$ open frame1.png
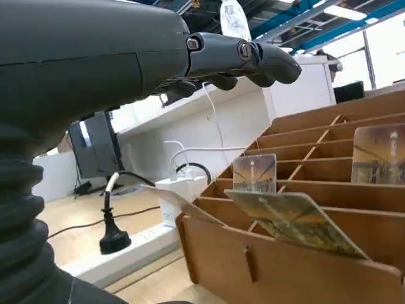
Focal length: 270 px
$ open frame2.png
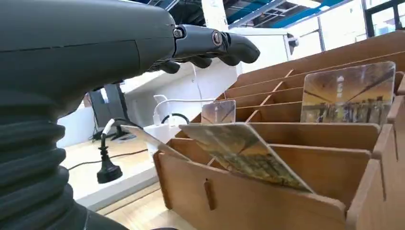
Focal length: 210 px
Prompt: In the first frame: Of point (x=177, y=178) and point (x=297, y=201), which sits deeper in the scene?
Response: point (x=177, y=178)

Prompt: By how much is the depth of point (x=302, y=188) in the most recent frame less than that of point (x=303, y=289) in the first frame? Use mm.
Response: 53

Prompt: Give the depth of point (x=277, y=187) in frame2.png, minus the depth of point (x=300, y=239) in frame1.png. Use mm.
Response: -34

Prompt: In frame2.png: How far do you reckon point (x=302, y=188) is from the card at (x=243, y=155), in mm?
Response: 32

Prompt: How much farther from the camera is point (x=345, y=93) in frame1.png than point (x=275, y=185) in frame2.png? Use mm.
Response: 2305

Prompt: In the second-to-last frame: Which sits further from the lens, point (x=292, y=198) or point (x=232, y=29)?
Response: point (x=232, y=29)

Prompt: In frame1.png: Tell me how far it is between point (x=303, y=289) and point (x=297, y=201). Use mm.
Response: 75

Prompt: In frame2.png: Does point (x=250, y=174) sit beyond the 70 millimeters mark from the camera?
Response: yes

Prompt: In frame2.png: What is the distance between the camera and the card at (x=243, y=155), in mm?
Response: 101

